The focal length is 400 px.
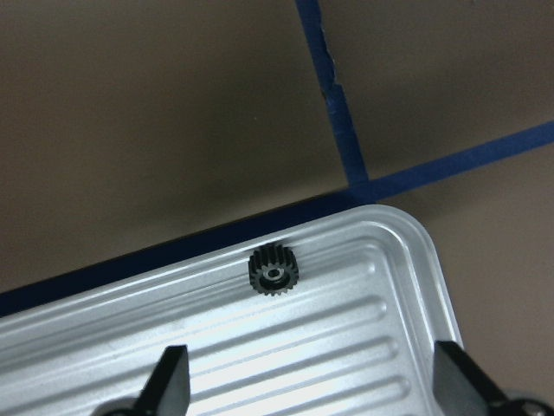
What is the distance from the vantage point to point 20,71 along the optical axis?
0.185 meters

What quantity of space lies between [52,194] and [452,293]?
19.6cm

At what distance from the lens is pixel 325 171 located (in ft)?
0.624

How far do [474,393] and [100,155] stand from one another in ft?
0.574

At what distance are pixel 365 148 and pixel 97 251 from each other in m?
0.135

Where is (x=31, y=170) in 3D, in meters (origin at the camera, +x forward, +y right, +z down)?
(0.187, -0.115, -0.018)

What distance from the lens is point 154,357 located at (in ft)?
0.624

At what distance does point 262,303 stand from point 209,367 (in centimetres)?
4.0

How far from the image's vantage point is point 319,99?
0.620 feet

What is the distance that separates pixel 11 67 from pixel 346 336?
20.1 centimetres

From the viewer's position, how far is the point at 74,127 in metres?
0.187

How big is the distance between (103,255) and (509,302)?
196mm

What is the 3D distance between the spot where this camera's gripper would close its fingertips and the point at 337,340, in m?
0.036

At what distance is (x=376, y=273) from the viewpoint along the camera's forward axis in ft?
0.627

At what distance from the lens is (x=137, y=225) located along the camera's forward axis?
189mm

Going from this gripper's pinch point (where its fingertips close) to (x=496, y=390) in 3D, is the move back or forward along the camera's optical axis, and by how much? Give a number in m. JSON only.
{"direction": "back", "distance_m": 0.049}

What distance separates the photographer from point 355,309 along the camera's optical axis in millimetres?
192

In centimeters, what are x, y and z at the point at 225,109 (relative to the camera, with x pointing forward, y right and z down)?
(18.8, -2.5, -4.6)

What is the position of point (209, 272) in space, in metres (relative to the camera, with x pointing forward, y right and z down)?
(0.187, -0.032, 0.030)

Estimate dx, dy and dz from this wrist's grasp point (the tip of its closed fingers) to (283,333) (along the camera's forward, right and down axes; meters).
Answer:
(0.031, -0.010, 0.002)

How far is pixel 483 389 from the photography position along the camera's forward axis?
0.112m

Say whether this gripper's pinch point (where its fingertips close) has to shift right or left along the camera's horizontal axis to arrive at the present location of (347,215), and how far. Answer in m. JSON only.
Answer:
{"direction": "right", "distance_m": 0.019}
